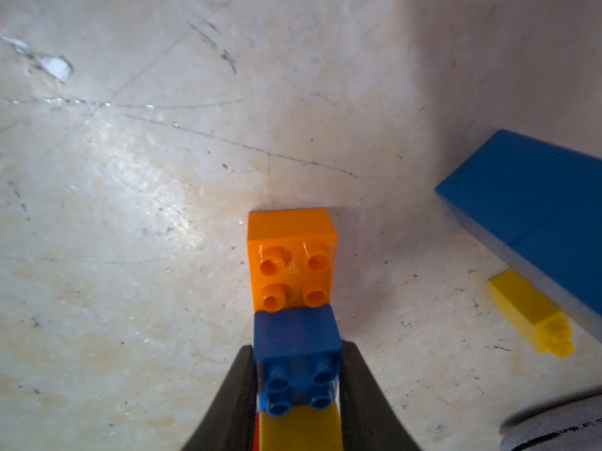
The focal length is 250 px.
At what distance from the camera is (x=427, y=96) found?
3.55 inches

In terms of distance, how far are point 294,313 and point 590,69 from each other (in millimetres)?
138

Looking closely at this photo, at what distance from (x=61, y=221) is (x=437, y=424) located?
310 millimetres

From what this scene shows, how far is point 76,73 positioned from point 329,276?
3.95 inches

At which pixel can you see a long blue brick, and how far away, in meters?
(557, 218), 0.071 meters

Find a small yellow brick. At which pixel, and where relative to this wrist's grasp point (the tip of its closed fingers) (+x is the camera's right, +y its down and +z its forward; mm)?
(526, 309), offset (112, -11, 32)

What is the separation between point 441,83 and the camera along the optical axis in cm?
8.9

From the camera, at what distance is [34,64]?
0.224ft

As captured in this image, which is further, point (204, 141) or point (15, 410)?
point (15, 410)

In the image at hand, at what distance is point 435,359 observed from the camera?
17.9cm

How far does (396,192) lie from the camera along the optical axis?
10.8 cm

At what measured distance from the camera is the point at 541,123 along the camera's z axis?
10.2 centimetres

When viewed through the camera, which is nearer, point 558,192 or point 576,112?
point 558,192

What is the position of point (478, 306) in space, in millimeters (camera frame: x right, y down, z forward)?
(107, 46, 156)

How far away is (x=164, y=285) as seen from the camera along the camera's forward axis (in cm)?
11.3

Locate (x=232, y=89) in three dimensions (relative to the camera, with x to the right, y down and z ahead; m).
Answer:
(-0.022, -0.040, 0.079)

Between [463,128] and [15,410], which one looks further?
[15,410]

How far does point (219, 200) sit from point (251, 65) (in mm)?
45

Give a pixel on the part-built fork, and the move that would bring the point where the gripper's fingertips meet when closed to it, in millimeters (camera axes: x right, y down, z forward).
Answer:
[293, 257], offset (-1, -38, -4)

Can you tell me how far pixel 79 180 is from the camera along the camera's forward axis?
0.085 metres
